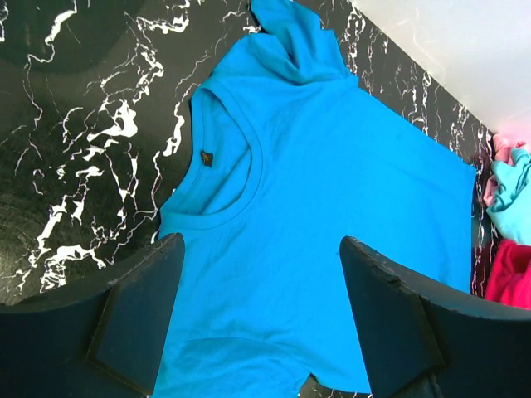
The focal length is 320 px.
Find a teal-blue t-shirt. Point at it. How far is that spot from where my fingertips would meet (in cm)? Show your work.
Where the fingertips would meet: pixel (262, 244), depth ~ 14.9 cm
Teal-blue t-shirt: pixel (316, 165), depth ~ 46.3 cm
Ahead = object depth - fingertip depth = 46.3 - 14.9 = 31.4 cm
Right of the fingertips ~ 7.3 cm
Down from the fingertips ~ -7.2 cm
Distance = sqrt(ahead**2 + right**2 + down**2) = sqrt(31.4**2 + 7.3**2 + (-7.2)**2) = 33.0 cm
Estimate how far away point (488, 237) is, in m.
0.699
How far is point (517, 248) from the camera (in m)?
0.676
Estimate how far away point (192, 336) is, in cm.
32.8
